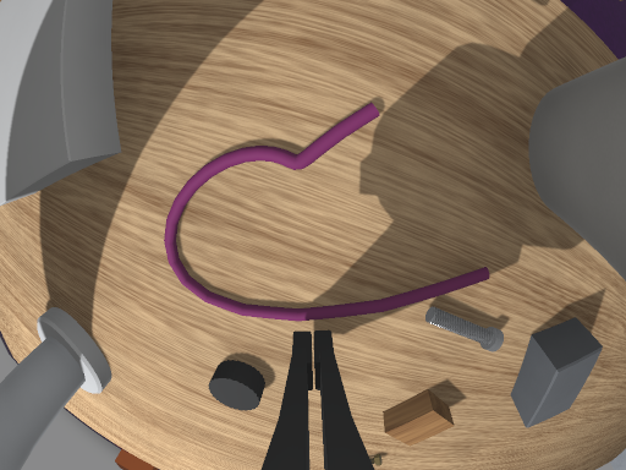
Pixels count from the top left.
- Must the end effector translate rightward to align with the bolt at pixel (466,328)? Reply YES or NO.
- YES
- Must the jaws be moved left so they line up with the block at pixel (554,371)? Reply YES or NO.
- NO
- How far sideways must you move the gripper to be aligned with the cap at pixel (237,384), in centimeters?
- 4.1cm to the left
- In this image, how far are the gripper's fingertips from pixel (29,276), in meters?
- 0.268m
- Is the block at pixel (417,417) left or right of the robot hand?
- Right
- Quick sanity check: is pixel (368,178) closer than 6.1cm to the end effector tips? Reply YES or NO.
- NO
